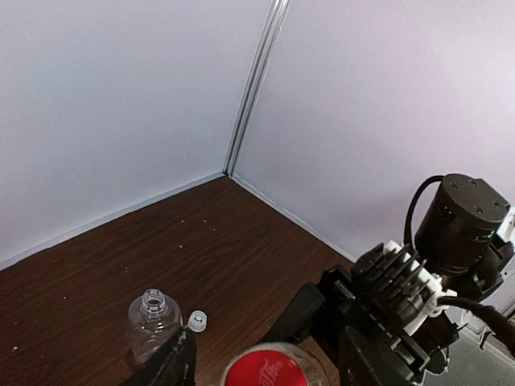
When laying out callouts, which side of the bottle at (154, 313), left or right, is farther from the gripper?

Left.

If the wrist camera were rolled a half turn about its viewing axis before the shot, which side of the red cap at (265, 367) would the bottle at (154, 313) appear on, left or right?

Right.

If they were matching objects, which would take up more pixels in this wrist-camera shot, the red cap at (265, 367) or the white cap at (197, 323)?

The red cap.

